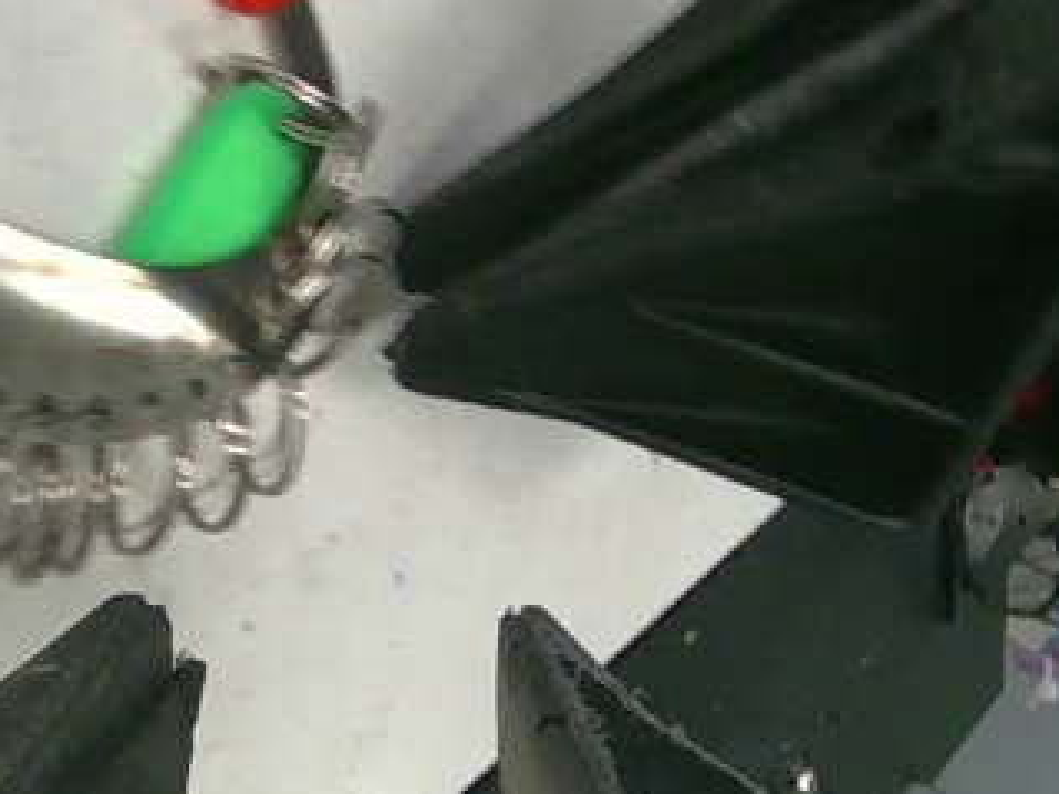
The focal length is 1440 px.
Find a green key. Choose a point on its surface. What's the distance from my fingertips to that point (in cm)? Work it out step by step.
Where the fingertips would meet: pixel (331, 626), depth ~ 14.9 cm
Green key: pixel (237, 177), depth ~ 20.2 cm
Ahead = object depth - fingertip depth = 20.2 - 14.9 = 5.3 cm
Right of the fingertips ~ -1.5 cm
Down from the fingertips ~ -5.7 cm
Distance = sqrt(ahead**2 + right**2 + down**2) = sqrt(5.3**2 + (-1.5)**2 + (-5.7)**2) = 7.9 cm
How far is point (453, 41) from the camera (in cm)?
23.4
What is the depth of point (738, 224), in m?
0.18
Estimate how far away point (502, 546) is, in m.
0.27
